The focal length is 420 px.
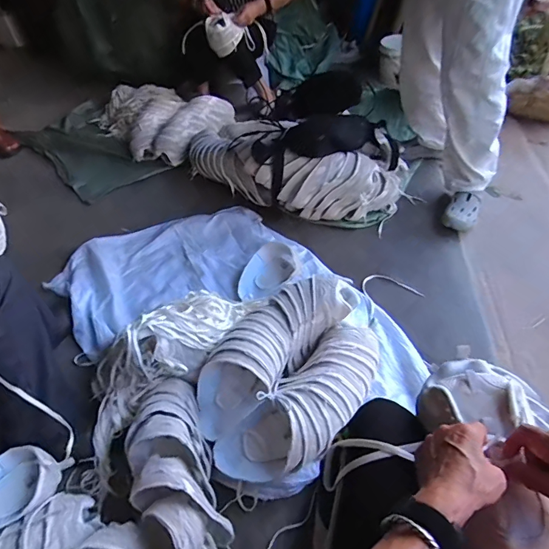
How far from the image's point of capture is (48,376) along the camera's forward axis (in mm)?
921

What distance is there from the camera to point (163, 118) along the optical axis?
1829 millimetres

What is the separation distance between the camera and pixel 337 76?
47.75 inches

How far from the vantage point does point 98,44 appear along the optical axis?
2.149 m

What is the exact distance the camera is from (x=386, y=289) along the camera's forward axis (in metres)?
1.277

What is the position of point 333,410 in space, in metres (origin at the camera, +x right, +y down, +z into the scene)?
(0.131, 0.300, 0.929)

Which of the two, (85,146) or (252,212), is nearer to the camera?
(252,212)

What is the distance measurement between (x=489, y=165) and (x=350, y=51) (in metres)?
1.106

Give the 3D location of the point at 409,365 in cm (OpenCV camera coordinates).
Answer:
(35.2, 23.7, 110.0)

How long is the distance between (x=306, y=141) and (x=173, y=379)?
881 millimetres

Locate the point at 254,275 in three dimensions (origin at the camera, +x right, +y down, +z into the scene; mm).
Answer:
(-65, 3, 1335)

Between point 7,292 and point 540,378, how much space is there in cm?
122.9

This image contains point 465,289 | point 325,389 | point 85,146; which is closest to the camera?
point 325,389

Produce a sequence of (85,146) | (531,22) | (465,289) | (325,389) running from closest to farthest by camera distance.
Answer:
1. (325,389)
2. (465,289)
3. (531,22)
4. (85,146)

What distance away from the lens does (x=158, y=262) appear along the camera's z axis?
4.728 feet

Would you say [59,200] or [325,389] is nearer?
[325,389]

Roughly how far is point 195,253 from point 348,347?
0.689 m

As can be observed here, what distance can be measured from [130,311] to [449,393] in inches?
41.18

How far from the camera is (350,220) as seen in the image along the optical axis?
1.449m

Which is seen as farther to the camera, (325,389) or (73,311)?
(73,311)

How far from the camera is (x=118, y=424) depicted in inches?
39.39

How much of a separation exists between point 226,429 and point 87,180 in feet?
4.288

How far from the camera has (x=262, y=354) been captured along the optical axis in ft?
3.143
